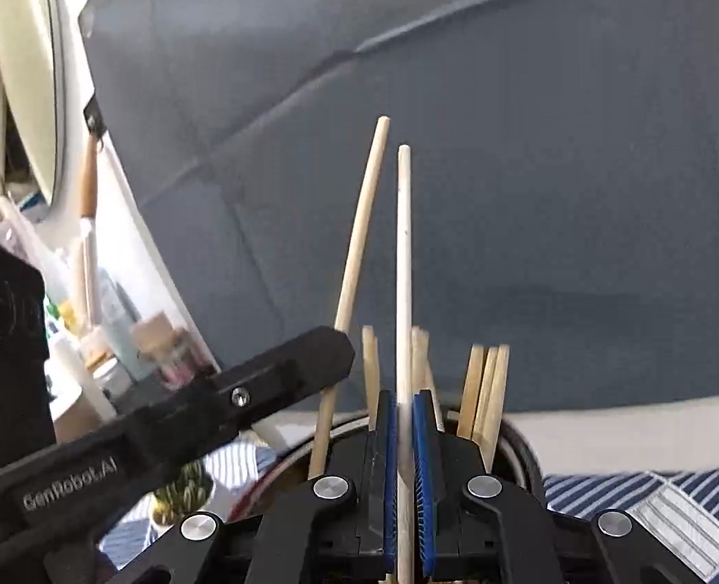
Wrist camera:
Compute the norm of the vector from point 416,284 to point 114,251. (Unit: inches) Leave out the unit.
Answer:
20.3
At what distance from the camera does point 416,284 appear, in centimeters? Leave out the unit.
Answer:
32.9
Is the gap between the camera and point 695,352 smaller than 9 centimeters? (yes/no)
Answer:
No
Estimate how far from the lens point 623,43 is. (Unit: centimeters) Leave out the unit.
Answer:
17.4
